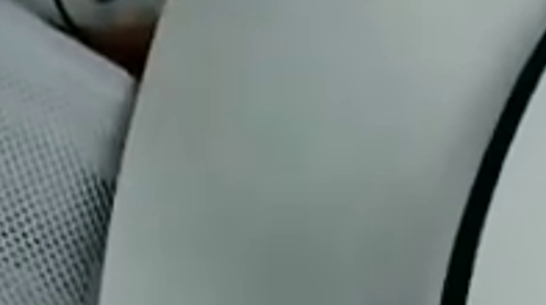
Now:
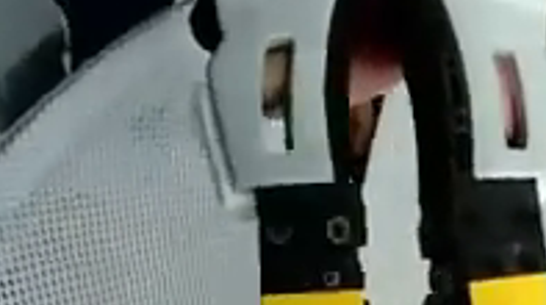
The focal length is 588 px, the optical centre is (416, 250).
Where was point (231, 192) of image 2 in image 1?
moved
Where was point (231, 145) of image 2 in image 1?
moved
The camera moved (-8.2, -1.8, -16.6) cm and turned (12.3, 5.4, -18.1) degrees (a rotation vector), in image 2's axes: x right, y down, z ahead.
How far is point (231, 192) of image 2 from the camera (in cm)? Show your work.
Same point in image 1: it moved, so can't triangulate
Depth ~ 11.2 cm
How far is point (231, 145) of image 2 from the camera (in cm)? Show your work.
Same point in image 1: it moved, so can't triangulate
Depth ~ 11.1 cm
